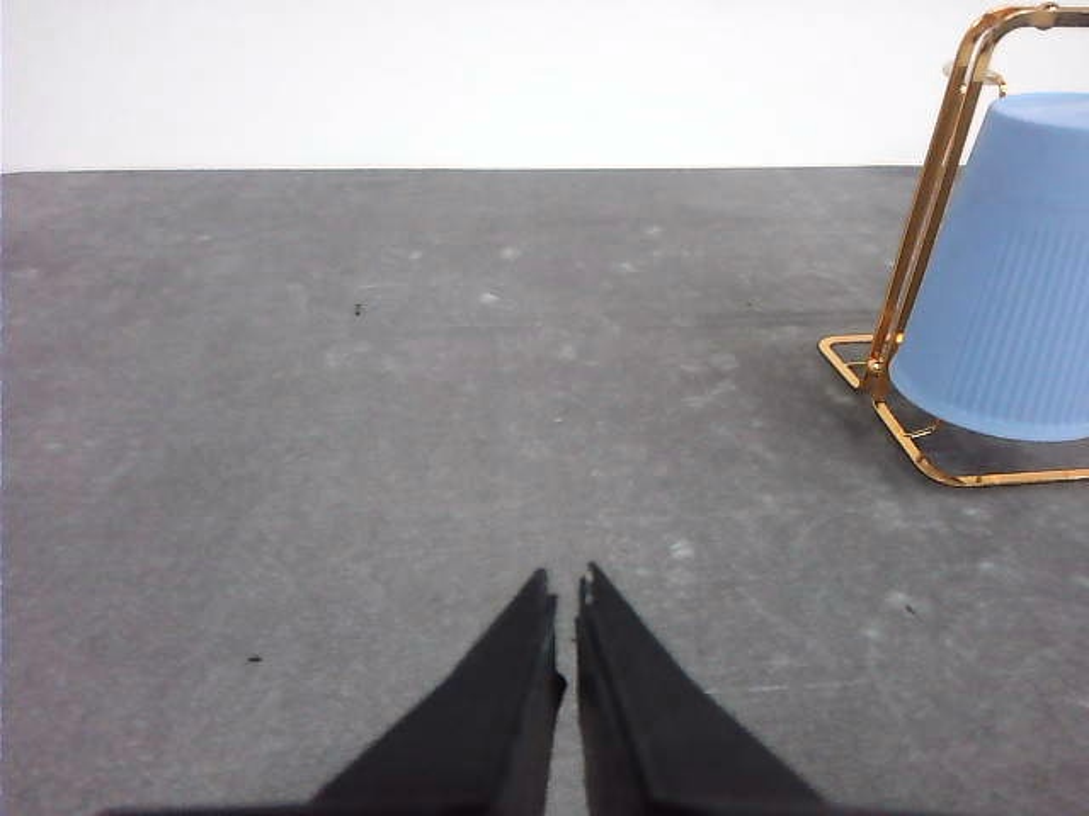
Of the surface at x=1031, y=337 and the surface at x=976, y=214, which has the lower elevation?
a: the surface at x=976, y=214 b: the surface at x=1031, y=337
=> b: the surface at x=1031, y=337
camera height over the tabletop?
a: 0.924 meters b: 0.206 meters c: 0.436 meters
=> b: 0.206 meters
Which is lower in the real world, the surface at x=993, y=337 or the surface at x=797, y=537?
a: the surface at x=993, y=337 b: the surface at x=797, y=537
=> b: the surface at x=797, y=537
